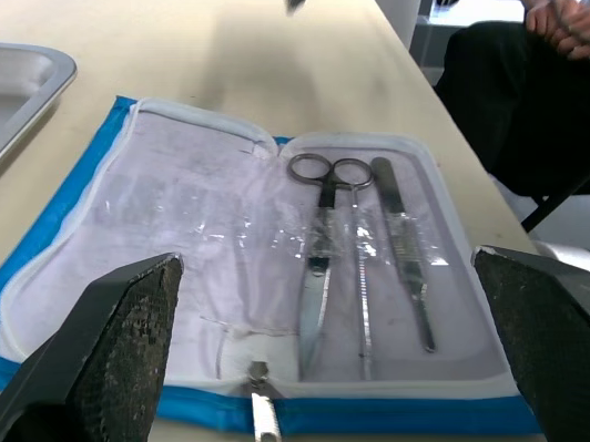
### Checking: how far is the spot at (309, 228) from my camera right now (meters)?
Roughly 0.193 meters from the viewpoint.

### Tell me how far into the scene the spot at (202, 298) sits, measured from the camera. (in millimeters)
Somewhere near 161 millimeters.

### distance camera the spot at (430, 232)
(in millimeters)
It's roughly 199 millimeters from the lens.

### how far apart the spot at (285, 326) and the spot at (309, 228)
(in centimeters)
About 5.2 centimeters.

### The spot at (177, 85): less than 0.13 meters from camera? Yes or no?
No.

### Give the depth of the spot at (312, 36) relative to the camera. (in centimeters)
41.0 centimeters, roughly.

